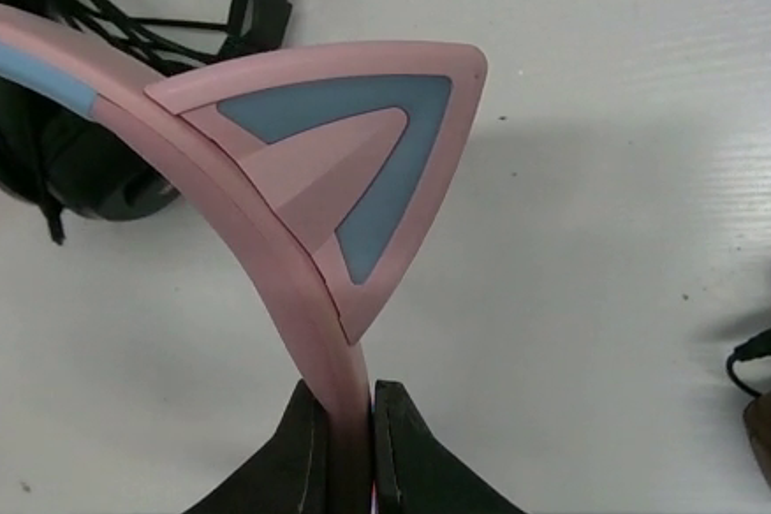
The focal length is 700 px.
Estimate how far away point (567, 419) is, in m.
0.298
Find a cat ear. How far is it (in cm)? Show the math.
Pixel: (347, 134)
Edges: (267, 202), (460, 46)
Size in pixels = √((460 − 267)² + (202 − 46)²) = 248 px
True size ≈ 4.0 cm
Distance = focal length × true size / size in pixels = 700 × 4.0 / 248 = 11.3 cm
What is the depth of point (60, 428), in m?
0.423
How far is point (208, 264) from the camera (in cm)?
36.4
